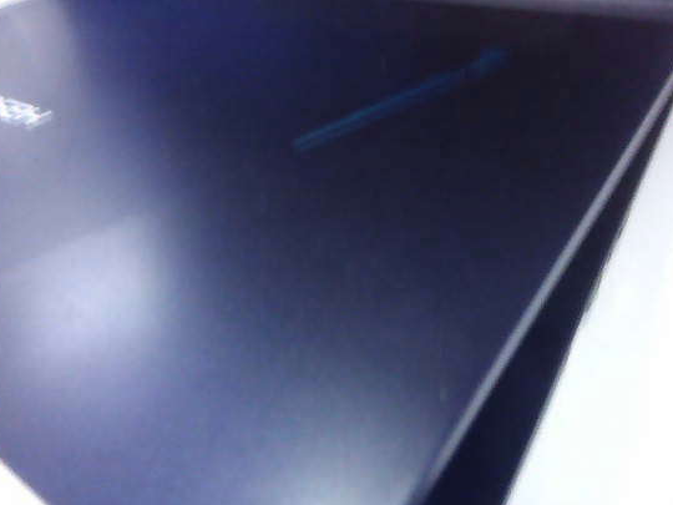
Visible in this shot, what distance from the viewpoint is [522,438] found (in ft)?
0.487

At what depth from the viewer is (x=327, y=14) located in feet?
0.966

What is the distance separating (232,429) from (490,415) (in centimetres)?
7.2

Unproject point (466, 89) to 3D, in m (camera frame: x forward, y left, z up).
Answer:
(0.231, -0.054, 0.067)

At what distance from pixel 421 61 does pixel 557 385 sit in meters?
0.154

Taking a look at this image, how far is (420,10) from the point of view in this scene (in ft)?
0.904

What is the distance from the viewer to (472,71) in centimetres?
23.6

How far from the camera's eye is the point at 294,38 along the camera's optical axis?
28.7 cm

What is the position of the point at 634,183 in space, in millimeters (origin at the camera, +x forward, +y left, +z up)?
(193, -102, 24)

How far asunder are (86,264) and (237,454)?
10.8 centimetres

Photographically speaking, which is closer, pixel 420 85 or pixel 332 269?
pixel 332 269

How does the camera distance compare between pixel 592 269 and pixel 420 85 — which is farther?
pixel 420 85

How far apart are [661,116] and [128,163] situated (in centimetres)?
22.0

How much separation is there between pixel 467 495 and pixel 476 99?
15.0 cm

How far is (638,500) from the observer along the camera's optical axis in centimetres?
13.9

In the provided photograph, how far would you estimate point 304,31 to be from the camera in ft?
0.944

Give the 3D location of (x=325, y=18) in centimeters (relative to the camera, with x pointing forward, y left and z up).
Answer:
(29.1, 0.5, 12.2)

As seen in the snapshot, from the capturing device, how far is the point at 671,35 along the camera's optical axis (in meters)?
0.218

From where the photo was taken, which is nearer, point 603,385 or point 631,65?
point 603,385

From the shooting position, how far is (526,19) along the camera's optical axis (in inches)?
9.83

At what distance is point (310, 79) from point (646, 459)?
199 millimetres
